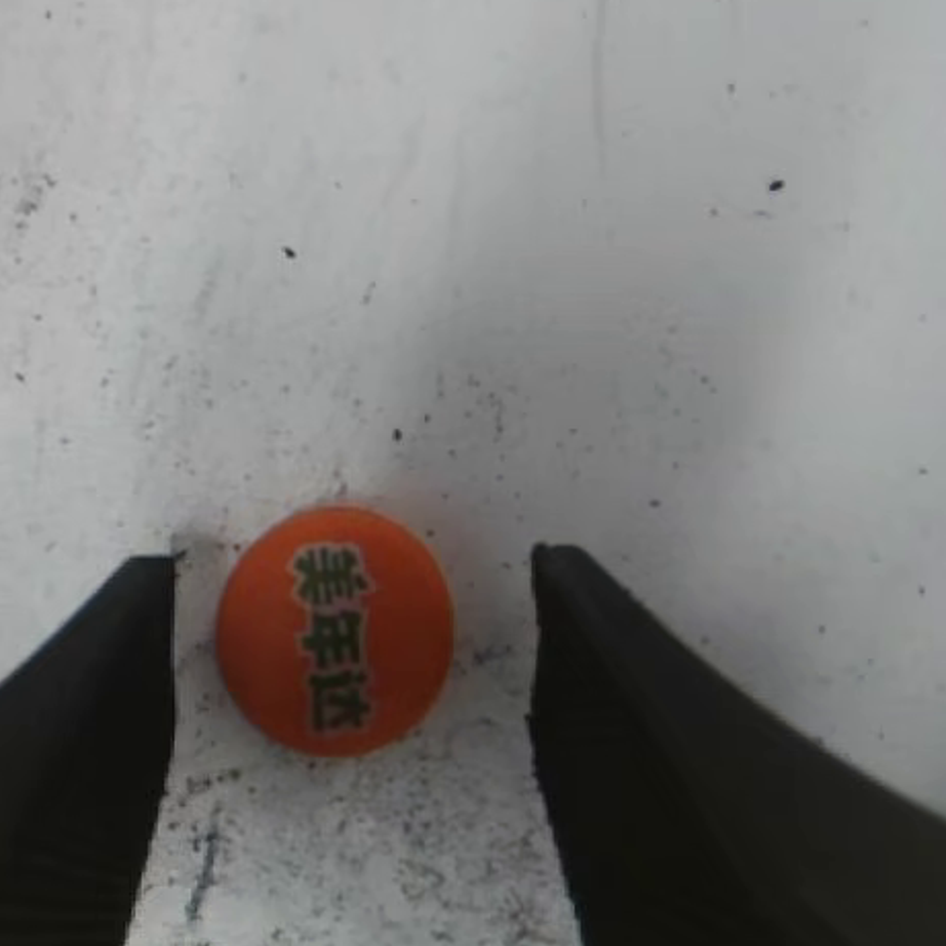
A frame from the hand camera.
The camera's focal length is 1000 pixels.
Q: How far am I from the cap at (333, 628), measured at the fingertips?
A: Right now, the cap at (333, 628) is 0.4 cm from the gripper tips.
